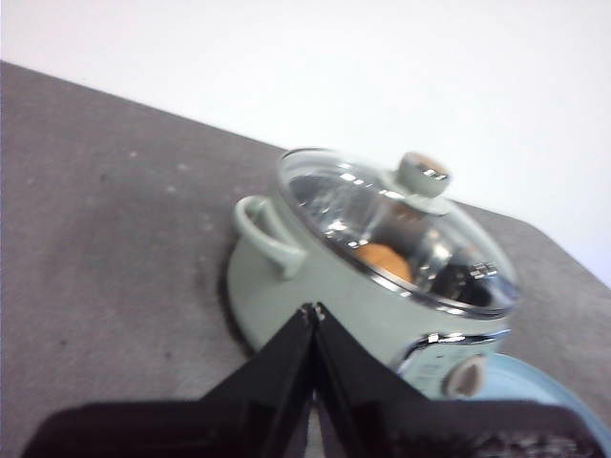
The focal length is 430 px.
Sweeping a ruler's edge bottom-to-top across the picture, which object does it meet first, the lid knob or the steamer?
The steamer.
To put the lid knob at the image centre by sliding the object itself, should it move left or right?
Left.
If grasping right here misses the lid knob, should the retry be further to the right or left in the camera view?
Right.
